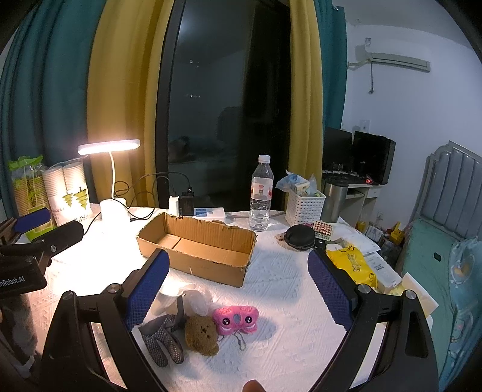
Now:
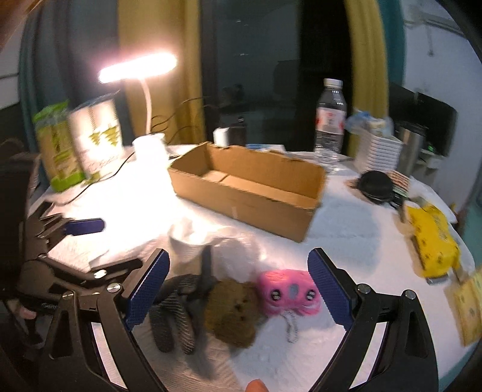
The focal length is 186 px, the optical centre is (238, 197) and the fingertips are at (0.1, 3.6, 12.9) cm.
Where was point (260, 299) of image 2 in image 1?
[217, 325]
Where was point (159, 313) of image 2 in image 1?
[153, 342]
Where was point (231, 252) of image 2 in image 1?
[194, 298]
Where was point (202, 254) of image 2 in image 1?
[177, 301]
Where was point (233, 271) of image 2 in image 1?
[197, 310]
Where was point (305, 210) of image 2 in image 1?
[239, 268]
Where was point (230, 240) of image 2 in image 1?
[193, 291]
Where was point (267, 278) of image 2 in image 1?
[219, 312]
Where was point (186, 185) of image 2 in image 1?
[150, 250]
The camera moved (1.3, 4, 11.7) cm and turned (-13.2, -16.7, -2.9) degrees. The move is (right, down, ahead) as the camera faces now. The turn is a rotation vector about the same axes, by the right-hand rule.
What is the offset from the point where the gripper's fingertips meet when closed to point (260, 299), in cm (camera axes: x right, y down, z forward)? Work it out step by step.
Same point in image 1: (217, 325)
Lens distortion: too large to triangulate
Depth ~ 16.7 cm
Right of the camera ~ 2.3 cm
Down from the camera ~ 10.4 cm
From the fingertips = (right, down, depth) - fingertips = (2.3, 10.4, 16.7) - (0.1, 3.6, 12.9) = (2.2, 6.8, 3.8) cm
Between the fingers? no
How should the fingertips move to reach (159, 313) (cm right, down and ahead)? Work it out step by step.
Same point in image 1: (153, 342)
Lens distortion: too large to triangulate
Depth ~ 15.6 cm
Right of the camera ~ -8.4 cm
Down from the camera ~ 12.4 cm
From the fingertips = (right, down, depth) - fingertips = (-8.4, 12.4, 15.6) - (0.1, 3.6, 12.9) = (-8.5, 8.8, 2.7) cm
Between the fingers? no
